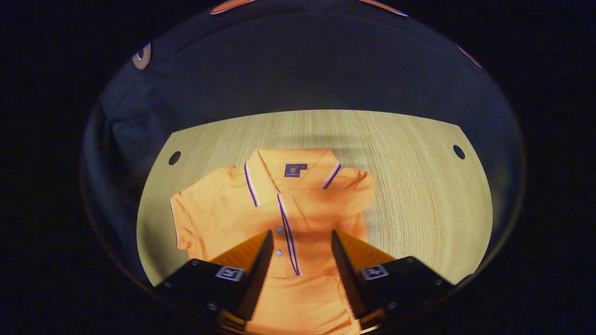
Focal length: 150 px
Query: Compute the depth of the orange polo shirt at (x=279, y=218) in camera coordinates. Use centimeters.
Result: 22.3 cm
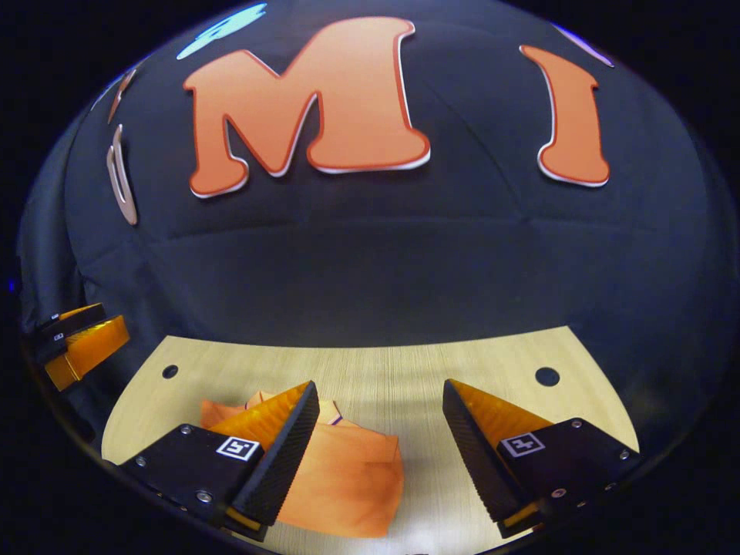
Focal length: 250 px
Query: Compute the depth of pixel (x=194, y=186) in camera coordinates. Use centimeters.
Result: 32.5 cm
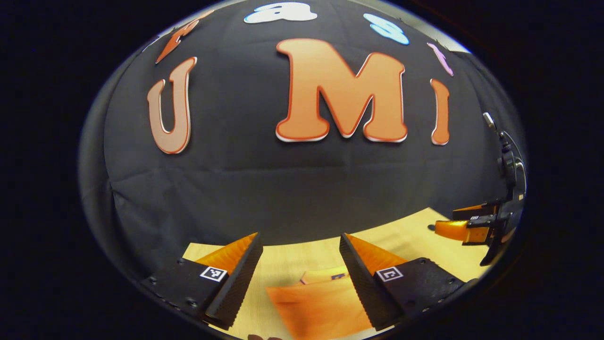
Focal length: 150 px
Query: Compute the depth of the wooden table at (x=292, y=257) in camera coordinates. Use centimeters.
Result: 43.3 cm
